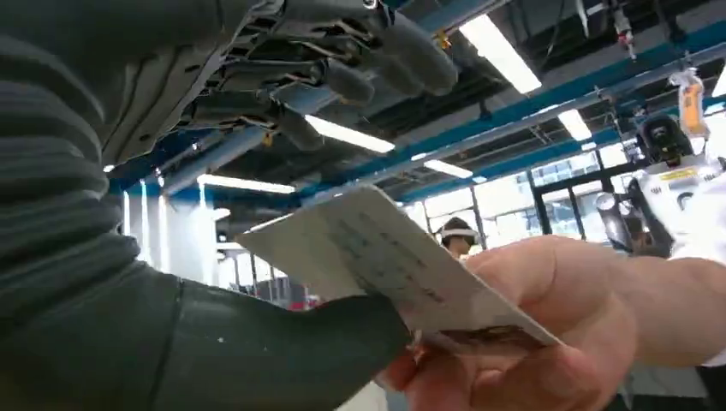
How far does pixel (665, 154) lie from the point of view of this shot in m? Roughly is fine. Roughly 1.6 m.
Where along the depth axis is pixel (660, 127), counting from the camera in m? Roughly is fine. Estimated at 1.6 m.
